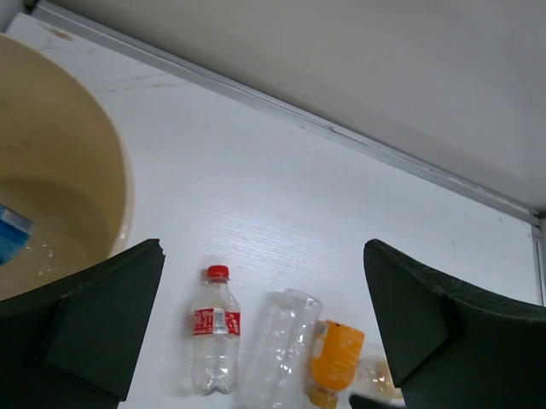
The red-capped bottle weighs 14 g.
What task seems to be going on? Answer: The gripper seems to be picking up bottles, perhaps to put them in the round container.
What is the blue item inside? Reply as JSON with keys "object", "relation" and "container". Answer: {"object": "blue item", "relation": "in", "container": "beige round container"}
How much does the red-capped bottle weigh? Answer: 14 g
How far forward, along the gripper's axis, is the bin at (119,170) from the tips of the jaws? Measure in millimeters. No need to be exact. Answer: 94 millimeters
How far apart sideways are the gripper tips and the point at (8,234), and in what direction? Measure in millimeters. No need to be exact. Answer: 241 millimeters left
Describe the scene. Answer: Several plastic bottles are on a white surface, including a clear one with a red cap and an orange one. A large beige round container with something blue inside is at the left edge. Two dark gripper fingers reach in from the lower left and right.
